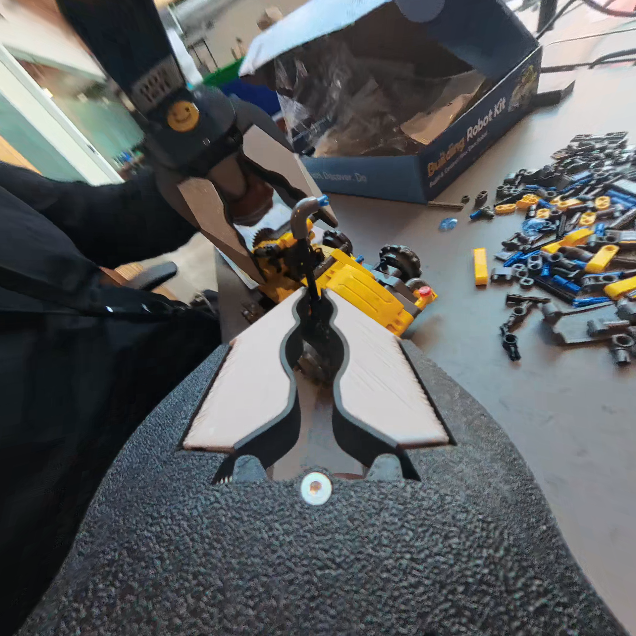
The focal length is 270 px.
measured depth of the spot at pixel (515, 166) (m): 0.285
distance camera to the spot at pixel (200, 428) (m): 0.067
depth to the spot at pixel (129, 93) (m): 0.181
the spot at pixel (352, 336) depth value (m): 0.100
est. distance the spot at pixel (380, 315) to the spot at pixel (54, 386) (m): 0.257
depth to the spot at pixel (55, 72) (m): 4.056
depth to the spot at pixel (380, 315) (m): 0.178
